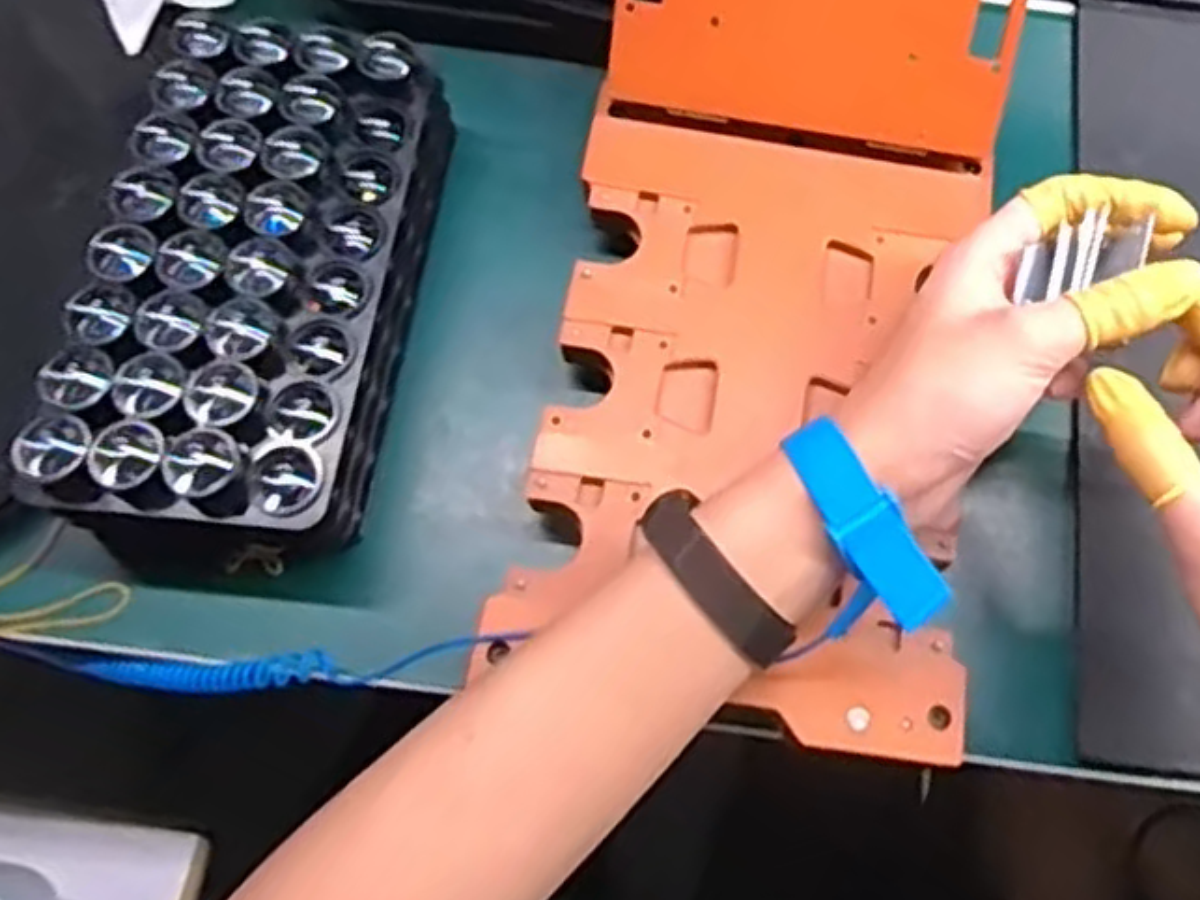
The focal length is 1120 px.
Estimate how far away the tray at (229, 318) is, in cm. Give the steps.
Edge pixels: (282, 23), (149, 558)
Physical span ≈ 21.0 cm
Span in the image = √((282 − 149)² + (558 − 23)²) = 551 px
Distance = focal length × physical span ÷ span in the image = 1120 × 21.0 ÷ 551 = 42.7 cm
